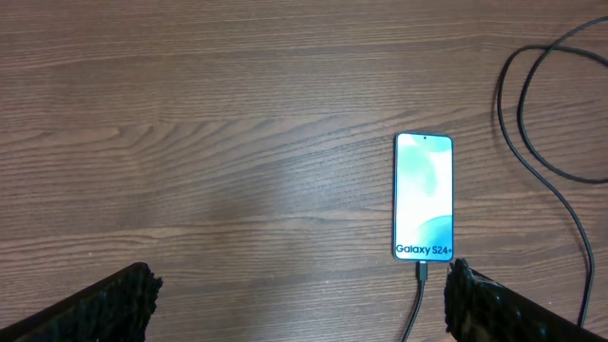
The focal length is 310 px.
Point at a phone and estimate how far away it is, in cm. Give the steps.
Pixel: (423, 231)
Opposite edges: (423, 134), (423, 260)
Size in the image = 260 - 134 = 126 px
True size ~ 15.7 cm
Depth = focal length * true size / size in the image = 310 * 15.7 / 126 = 38.6 cm
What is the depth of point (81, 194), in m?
0.356
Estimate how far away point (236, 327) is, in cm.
35.3
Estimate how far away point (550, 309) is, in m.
0.388
